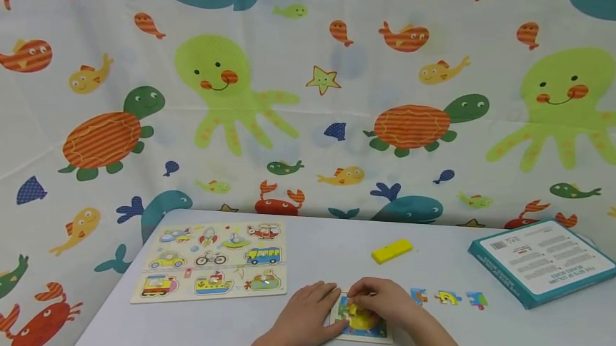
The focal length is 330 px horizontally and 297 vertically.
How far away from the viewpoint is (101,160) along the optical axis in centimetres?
65.3

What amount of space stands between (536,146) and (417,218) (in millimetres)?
309

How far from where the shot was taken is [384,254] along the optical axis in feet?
2.280

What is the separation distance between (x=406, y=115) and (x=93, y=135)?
23.35 inches

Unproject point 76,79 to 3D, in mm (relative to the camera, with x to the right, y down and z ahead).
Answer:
(-383, -172, 573)

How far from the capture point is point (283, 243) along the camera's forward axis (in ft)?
2.441

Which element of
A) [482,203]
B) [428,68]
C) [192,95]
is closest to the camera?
[428,68]

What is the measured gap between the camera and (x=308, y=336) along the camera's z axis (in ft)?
1.714

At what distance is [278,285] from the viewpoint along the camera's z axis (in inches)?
25.34

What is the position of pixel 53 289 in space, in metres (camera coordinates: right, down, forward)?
(-0.476, 0.242, 0.611)

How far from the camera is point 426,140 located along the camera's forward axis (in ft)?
2.312

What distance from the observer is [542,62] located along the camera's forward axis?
1.916 feet

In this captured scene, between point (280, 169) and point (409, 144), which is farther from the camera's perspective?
point (280, 169)

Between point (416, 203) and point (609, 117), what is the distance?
393 mm

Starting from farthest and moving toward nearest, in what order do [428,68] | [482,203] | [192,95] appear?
[482,203], [192,95], [428,68]

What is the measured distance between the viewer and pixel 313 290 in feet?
1.973

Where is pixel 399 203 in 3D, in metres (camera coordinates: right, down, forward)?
(0.230, 0.084, 0.828)

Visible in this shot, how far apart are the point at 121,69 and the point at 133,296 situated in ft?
1.542

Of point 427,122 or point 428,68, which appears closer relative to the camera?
point 428,68

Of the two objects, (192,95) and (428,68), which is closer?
(428,68)

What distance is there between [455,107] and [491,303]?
1.370 ft

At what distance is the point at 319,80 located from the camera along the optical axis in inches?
25.38

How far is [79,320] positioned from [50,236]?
23.5 cm
